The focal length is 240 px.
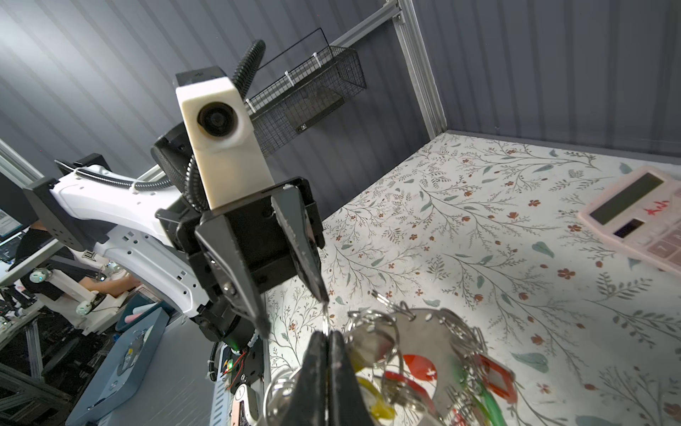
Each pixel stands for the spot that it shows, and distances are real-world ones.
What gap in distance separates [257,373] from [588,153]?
2.376 feet

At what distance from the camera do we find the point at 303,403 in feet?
0.200

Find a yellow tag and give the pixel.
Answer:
(370,404)

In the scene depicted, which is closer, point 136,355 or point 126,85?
point 126,85

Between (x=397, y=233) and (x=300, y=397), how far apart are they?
508 mm

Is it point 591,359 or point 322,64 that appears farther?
point 322,64

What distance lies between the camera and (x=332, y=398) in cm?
6.4

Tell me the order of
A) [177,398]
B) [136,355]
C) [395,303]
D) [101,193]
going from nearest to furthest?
1. [101,193]
2. [395,303]
3. [177,398]
4. [136,355]

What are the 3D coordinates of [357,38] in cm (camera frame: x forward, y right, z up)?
(66.3, 8.1, 44.1)

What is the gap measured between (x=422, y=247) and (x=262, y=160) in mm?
398

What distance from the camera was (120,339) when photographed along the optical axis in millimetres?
798

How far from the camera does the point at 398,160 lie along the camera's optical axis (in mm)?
849

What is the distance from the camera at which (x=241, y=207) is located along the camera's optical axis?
16.7 cm

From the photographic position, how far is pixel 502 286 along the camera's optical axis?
0.348 meters

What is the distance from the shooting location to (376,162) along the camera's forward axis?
2.712ft

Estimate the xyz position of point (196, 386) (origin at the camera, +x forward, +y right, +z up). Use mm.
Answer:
(517, -286, -364)

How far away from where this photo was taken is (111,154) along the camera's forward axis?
24.11 inches

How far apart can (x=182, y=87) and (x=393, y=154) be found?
776mm
